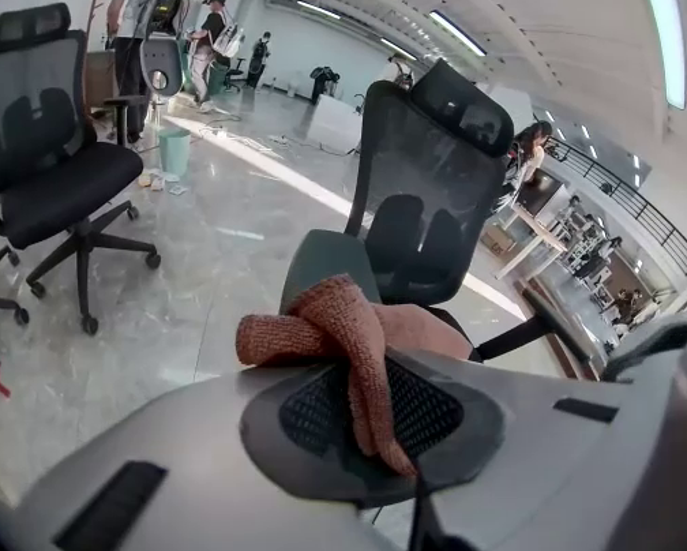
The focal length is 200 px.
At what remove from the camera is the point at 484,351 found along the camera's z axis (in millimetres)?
545

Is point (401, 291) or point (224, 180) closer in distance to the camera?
point (401, 291)

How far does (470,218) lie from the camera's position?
0.56 metres

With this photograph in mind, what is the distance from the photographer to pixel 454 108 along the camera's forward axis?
40.0cm

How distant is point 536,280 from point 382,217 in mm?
2922

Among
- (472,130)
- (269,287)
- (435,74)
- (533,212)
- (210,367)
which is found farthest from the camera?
(533,212)

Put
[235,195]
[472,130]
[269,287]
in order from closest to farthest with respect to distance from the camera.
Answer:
[472,130], [269,287], [235,195]

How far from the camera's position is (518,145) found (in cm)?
117.8

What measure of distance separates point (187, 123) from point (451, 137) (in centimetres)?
278.0

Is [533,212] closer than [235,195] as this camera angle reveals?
No

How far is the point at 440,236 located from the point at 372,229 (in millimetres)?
219

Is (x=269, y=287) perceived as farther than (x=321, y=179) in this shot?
No

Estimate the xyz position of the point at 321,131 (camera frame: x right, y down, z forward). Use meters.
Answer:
(-0.390, -2.192, 2.701)

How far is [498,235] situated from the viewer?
98.71 inches

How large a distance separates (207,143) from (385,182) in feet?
6.78

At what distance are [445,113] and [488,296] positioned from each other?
1.89 metres

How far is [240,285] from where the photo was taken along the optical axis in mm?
947

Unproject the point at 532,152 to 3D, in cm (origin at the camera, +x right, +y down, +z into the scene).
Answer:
(165.5, -104.1, 116.7)

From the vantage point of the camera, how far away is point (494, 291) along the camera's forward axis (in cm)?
185.4

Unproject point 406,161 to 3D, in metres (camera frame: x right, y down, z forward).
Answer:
(0.161, -0.292, 0.462)

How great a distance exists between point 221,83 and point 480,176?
196.51 inches

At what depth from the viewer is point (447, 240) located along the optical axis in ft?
1.87

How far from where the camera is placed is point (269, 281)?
40.24 inches
